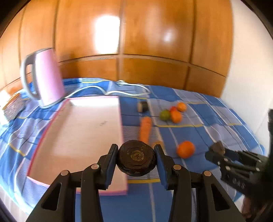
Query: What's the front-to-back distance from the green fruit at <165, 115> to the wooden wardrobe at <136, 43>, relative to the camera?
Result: The wooden wardrobe at <136, 43> is farther by 11.0 cm.
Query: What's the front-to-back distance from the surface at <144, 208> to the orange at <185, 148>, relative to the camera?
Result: The orange at <185, 148> is farther by 7.1 cm.
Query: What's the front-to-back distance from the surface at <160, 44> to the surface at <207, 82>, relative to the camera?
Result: The surface at <207, 82> is farther by 13.0 cm.
